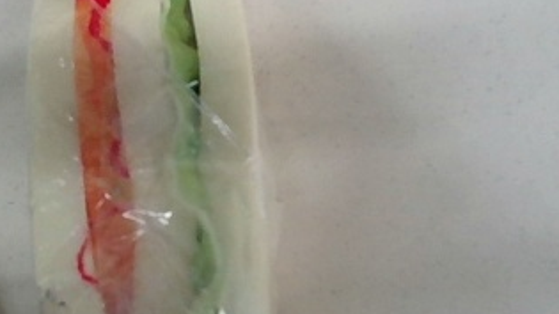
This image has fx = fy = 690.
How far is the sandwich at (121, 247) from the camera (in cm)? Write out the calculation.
Physical span ≈ 4.4 cm
Endpoints: (34, 253), (266, 238)
Span in pixels = √((266 - 34)² + (253 - 238)²) = 232 px
Distance from the camera = focal length · physical span / span in pixels = 690 · 4.4 / 232 = 13.1 cm
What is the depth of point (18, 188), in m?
0.204
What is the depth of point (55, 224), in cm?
13.0
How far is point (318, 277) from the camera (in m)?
0.198
